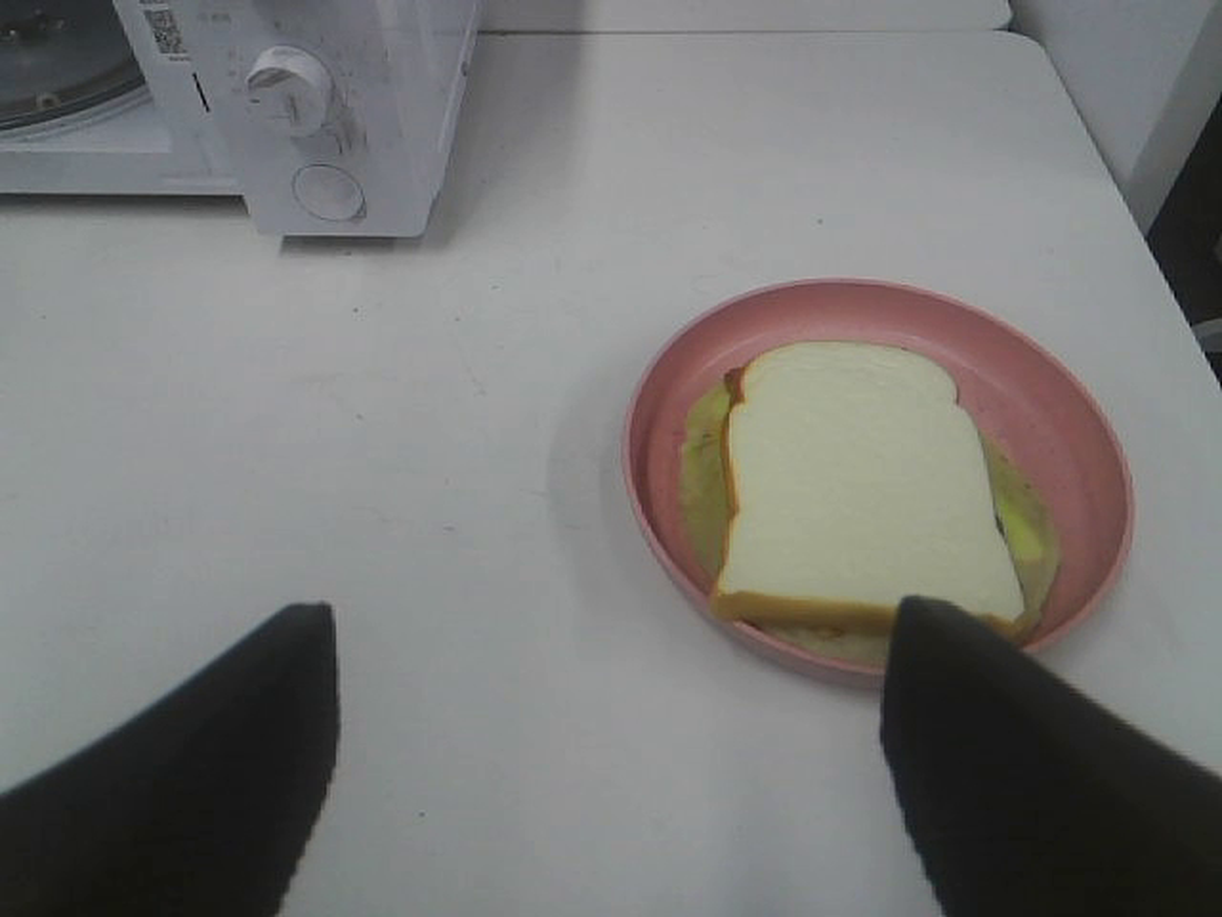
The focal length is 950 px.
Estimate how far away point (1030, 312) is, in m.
0.494
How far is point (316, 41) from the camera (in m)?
0.435
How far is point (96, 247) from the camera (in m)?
0.545
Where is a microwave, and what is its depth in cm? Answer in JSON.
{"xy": [312, 109], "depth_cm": 44.3}
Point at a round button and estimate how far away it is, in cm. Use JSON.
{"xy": [329, 191], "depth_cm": 50.0}
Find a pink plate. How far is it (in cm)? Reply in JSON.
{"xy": [1024, 400], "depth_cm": 43.6}
